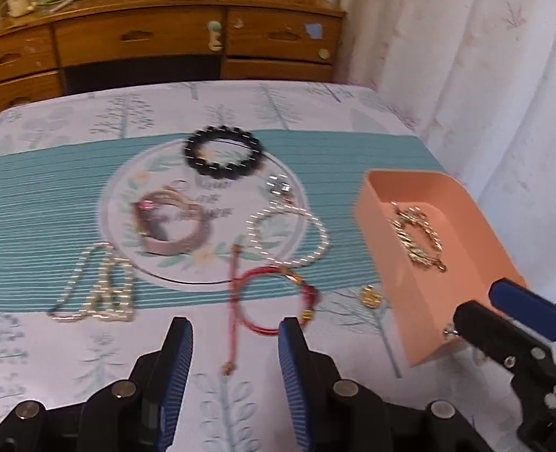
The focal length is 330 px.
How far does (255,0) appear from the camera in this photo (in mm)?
765

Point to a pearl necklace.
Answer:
[98, 294]

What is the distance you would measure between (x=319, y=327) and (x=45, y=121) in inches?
18.08

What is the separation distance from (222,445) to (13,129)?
49.9 cm

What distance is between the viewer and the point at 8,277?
0.221 meters

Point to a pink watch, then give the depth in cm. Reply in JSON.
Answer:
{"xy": [165, 224], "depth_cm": 29.0}

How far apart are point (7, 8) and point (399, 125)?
1.305 meters

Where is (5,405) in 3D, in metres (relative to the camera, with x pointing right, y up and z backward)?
(-0.195, -0.133, -0.152)

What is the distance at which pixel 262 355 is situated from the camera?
0.738 feet

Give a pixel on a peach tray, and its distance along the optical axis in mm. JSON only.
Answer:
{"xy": [461, 264], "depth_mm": 313}

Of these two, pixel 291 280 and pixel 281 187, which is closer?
pixel 291 280

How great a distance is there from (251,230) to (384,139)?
0.891 ft

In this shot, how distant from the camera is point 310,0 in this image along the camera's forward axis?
877 millimetres

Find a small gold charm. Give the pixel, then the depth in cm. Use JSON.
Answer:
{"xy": [371, 297], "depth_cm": 27.0}

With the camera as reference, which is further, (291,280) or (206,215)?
(206,215)

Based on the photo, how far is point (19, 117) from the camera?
1.253ft

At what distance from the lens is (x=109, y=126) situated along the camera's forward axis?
38.3cm

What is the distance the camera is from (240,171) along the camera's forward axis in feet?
1.138

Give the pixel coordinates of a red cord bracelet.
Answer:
(272,299)

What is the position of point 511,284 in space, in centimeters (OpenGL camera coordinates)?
(14.1, -3.3, -15.9)

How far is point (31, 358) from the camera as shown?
0.182 meters

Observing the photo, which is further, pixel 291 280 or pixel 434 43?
pixel 434 43

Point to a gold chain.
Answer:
[417,235]
